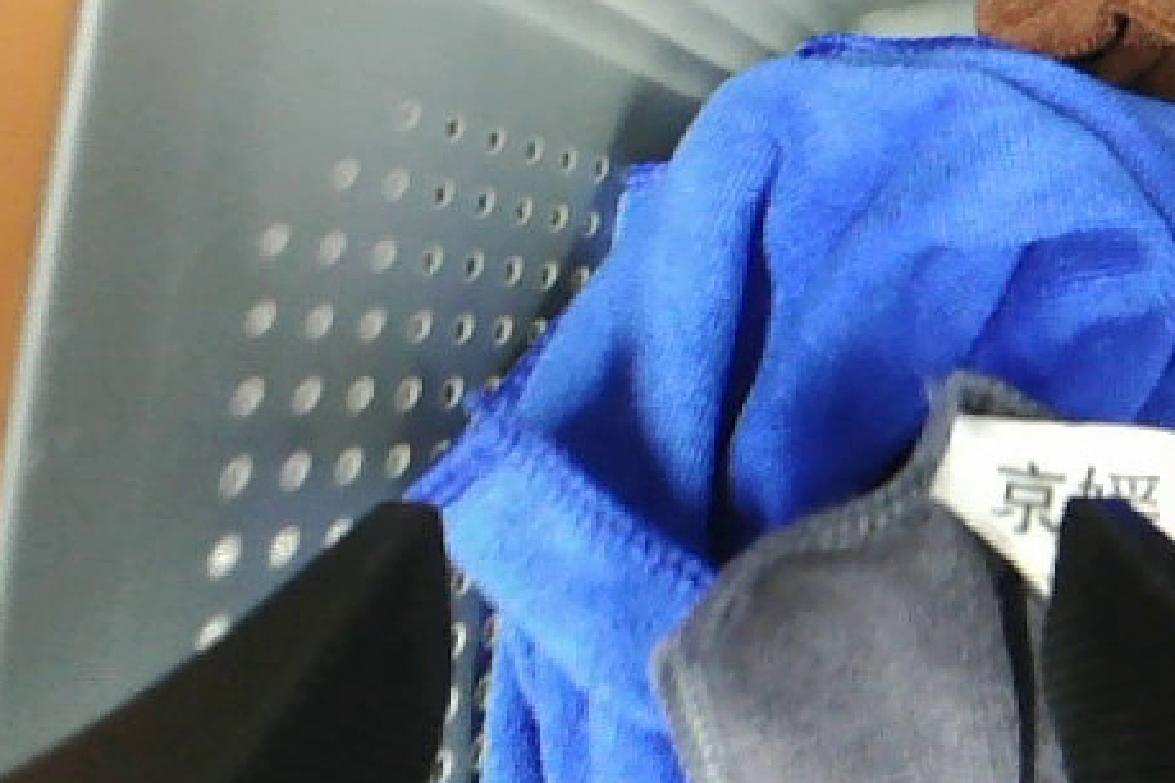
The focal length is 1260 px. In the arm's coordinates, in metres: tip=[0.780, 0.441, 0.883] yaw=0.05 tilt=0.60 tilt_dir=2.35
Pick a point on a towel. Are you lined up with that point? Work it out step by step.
Towel: pixel (853, 725)
Where the gripper would land if lowered vertically: (865, 539)
Offset right in the picture ≈ -0.005 m
Offset up in the picture ≈ -0.026 m
Picture right, in the arm's axes = (cos(yaw), sin(yaw)) = (cos(0.05), sin(0.05)) = (0.999, 0.050)
Picture up, in the arm's axes = (-sin(yaw), cos(yaw)) = (-0.050, 0.999)
Move = offset right × picture right + offset up × picture up = -0.005 × (0.999, 0.050) + (-0.026) × (-0.050, 0.999) = (-0.004, -0.026) m
New position = tip + move = (0.780, 0.441) + (-0.004, -0.026) = (0.776, 0.415) m
Length of the move = √((-0.004)² + (-0.026)²) = 0.026 m
Lined up (within 0.02 m)? 0.026 ≥ 0.02, so no
